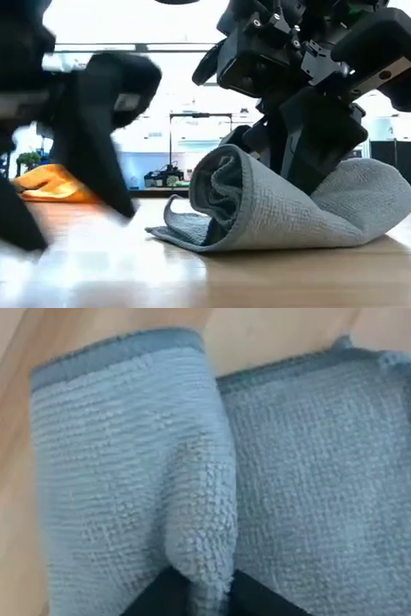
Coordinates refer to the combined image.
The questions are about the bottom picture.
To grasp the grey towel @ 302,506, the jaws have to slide right.
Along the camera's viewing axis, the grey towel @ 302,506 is 0.114 meters out.
